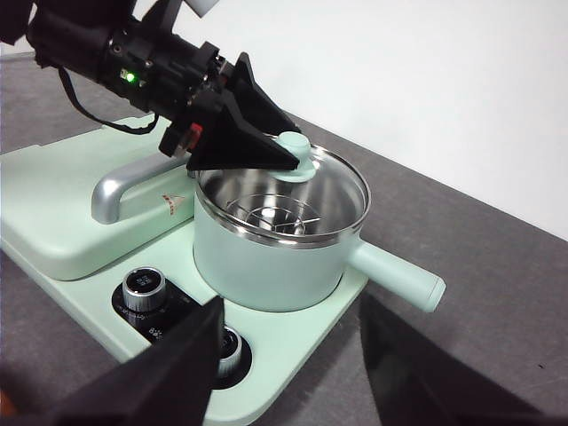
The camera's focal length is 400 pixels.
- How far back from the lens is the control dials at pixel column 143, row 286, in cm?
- around 33.0 cm
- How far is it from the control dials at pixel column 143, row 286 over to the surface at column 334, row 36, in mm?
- around 592 mm
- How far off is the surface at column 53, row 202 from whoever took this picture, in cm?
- around 36.6 cm
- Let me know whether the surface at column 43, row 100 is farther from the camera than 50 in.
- no
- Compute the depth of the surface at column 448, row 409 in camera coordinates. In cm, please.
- around 6.7 cm
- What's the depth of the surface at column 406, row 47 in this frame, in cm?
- around 67.1 cm
